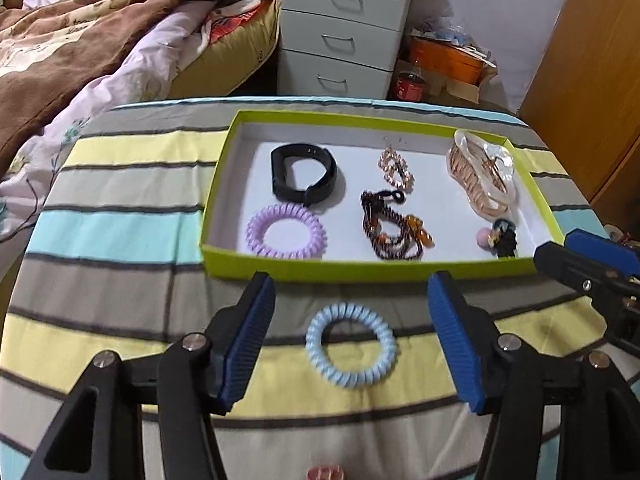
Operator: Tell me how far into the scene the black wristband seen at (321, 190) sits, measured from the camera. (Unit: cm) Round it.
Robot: 25 centimeters
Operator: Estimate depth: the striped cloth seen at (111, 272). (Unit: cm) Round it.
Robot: 18 centimeters
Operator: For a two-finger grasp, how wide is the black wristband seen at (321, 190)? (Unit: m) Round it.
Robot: 0.05 meters
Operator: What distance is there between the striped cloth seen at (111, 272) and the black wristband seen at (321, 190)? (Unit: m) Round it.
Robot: 0.17 meters
